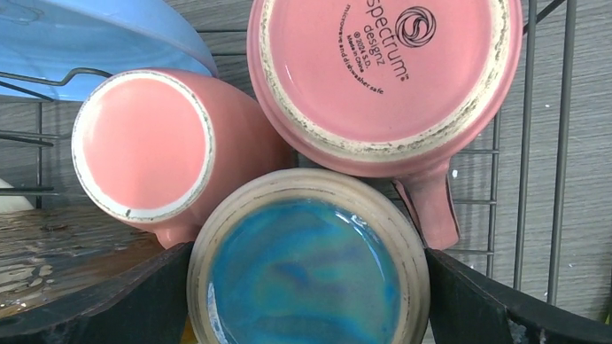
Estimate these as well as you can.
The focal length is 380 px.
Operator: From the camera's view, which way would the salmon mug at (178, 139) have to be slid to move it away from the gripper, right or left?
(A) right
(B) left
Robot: B
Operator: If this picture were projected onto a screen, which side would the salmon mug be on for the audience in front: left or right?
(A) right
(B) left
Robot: B
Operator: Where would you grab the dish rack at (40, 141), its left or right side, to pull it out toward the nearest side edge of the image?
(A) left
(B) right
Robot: A
